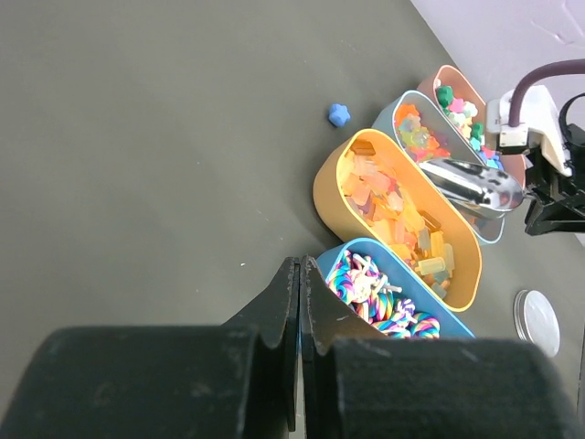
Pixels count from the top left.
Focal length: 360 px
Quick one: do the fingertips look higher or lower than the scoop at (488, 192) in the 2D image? In the 2D image, the fingertips appear lower than the scoop at (488, 192).
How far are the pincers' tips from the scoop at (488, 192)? The gap is 288 millimetres.
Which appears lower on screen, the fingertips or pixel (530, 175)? The fingertips are lower in the 2D image.
